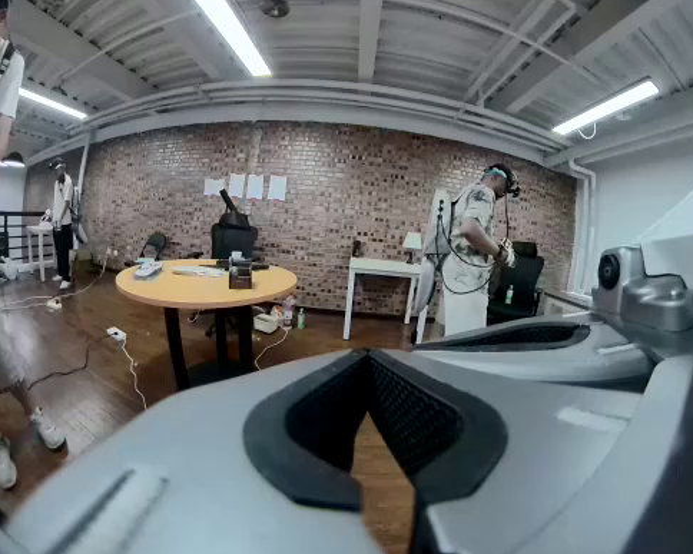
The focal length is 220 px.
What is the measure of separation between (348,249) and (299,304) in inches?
36.14

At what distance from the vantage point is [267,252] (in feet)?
8.543

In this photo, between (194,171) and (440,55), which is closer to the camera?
(440,55)

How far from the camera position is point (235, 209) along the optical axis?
1403mm

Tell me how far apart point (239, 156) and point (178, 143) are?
1111mm

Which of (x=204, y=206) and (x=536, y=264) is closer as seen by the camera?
(x=536, y=264)

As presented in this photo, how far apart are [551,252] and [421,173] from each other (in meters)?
2.428

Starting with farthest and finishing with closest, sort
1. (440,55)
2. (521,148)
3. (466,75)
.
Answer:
(521,148) > (466,75) > (440,55)

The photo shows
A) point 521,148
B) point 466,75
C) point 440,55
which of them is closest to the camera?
point 440,55

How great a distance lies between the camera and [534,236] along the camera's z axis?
2.439m

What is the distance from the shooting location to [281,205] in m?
2.479

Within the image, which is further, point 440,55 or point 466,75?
point 466,75

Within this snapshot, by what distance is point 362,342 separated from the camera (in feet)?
7.007

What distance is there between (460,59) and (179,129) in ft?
12.276

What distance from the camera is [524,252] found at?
2059 millimetres

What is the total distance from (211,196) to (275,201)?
0.928m

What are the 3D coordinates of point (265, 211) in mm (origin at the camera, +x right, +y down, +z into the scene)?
(-1006, -789, 2501)

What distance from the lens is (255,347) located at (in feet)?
6.041

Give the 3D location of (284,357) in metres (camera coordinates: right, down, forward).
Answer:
(-0.525, 0.682, 1.784)

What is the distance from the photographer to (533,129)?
5.477ft

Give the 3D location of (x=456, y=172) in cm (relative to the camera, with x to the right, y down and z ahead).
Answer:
(138.2, -130.0, 231.0)

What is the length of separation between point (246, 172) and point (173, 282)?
206.1 centimetres

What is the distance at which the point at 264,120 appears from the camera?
2.258m
